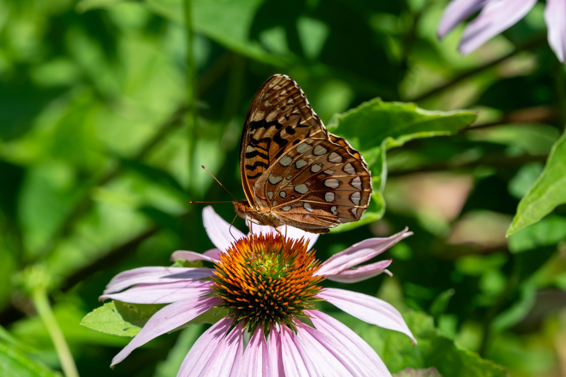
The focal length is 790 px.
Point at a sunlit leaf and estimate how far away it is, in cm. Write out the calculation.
Position in the image: (396, 123)
Edge pixels: (328, 127), (475, 118)
Size in the image = √((475 − 328)² + (127 − 118)²) = 147 px
True size ≈ 4.5 cm
Distance = focal length × true size / size in the image = 790 × 4.5 / 147 = 24.2 cm
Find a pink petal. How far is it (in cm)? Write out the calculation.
Position in the image: (167, 322)
Edge pixels: (112, 360), (217, 297)
Size in the image = √((217 − 112)² + (360 − 297)²) = 122 px
True size ≈ 3.4 cm
Distance = focal length × true size / size in the image = 790 × 3.4 / 122 = 22.0 cm
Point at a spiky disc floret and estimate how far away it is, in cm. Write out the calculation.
Position in the image: (267, 280)
Edge pixels: (213, 284), (322, 277)
Size in the image = √((322 − 213)² + (284 − 277)²) = 109 px
True size ≈ 3.2 cm
Distance = focal length × true size / size in the image = 790 × 3.2 / 109 = 23.2 cm
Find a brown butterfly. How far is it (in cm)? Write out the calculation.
Position in the image: (298, 164)
Edge pixels: (256, 93), (333, 226)
Size in the image = √((333 − 256)² + (226 − 93)²) = 154 px
True size ≈ 4.8 cm
Distance = focal length × true size / size in the image = 790 × 4.8 / 154 = 24.6 cm
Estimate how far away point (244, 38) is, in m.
0.280
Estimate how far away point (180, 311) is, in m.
0.220
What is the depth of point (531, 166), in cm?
30.7
